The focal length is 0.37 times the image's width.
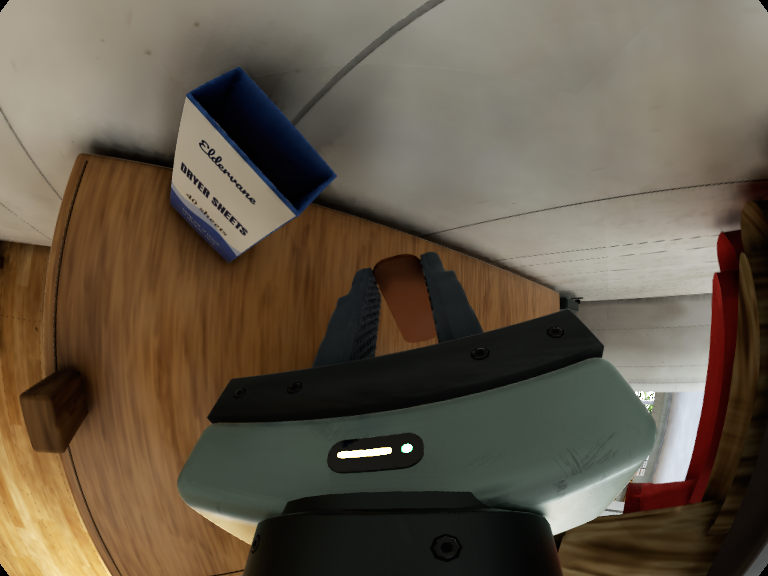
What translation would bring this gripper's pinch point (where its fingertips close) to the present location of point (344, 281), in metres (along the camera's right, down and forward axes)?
(-0.057, -0.001, 0.151)

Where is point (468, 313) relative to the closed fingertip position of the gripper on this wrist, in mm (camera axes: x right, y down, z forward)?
(21, 16, -83)

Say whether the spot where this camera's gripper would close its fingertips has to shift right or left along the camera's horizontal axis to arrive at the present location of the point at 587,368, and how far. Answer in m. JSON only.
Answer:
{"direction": "right", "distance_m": 0.033}

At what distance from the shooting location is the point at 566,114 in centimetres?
14.9

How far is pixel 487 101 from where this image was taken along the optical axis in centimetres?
15.6

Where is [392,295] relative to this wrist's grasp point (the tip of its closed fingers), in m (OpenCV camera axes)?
(-0.004, 0.012, 0.016)

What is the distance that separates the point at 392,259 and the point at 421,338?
112 millimetres

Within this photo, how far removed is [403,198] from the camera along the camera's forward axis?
332 mm

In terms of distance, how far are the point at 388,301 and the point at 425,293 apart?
0.027 meters

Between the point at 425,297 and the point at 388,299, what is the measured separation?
0.027m

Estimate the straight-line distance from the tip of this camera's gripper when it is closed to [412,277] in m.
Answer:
0.009

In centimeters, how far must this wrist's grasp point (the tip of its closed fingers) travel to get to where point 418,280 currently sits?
1.4

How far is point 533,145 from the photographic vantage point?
0.645ft

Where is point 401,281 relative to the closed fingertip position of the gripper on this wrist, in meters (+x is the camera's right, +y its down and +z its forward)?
(0.001, 0.003, 0.005)

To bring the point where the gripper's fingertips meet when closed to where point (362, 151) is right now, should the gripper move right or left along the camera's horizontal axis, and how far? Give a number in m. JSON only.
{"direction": "left", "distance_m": 0.029}

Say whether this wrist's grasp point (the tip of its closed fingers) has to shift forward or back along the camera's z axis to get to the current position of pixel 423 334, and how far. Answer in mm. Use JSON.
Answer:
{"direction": "forward", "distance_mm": 68}

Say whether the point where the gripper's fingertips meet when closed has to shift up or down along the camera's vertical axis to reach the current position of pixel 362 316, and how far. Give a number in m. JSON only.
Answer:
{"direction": "down", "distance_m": 0.020}

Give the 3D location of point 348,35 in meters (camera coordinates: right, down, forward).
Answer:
(-0.019, -0.135, 0.110)

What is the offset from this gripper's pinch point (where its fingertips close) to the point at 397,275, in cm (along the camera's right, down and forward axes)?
(-0.2, -0.1, -0.1)

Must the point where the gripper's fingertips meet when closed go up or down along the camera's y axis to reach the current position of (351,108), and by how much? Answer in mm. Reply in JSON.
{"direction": "up", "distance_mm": 121}
